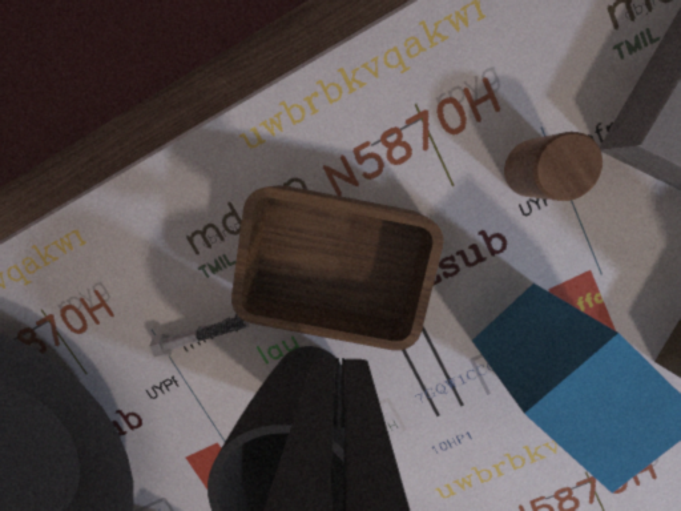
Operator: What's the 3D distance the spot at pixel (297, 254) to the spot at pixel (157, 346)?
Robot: around 7cm
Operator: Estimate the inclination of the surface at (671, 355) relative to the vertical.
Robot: around 0°
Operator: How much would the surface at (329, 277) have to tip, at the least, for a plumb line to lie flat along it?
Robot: around 90°
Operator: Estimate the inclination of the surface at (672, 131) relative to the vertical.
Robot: around 90°
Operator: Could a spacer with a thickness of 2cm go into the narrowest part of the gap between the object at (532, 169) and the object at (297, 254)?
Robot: yes
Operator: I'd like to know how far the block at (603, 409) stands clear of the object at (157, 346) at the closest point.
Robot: around 10cm
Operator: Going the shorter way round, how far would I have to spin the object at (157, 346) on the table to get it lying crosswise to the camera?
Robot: around 18°
